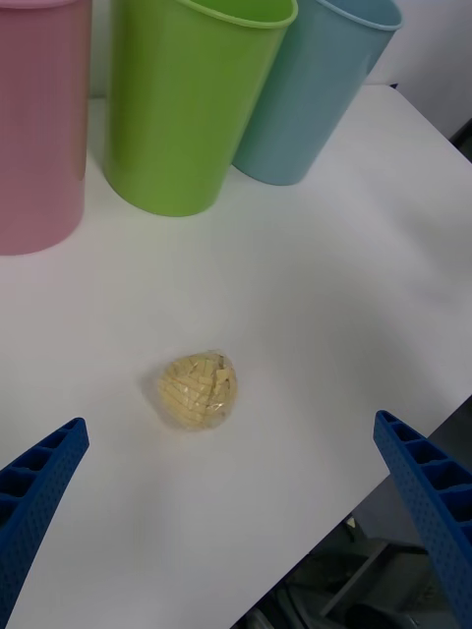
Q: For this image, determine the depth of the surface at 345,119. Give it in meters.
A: That's 0.748m.
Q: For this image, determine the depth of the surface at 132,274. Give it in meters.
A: That's 0.415m.
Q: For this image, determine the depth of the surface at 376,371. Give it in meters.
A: That's 0.448m.
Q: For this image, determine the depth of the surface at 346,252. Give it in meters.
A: That's 0.544m.
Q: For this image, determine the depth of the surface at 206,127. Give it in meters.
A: That's 0.373m.
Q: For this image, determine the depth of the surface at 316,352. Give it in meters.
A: That's 0.434m.
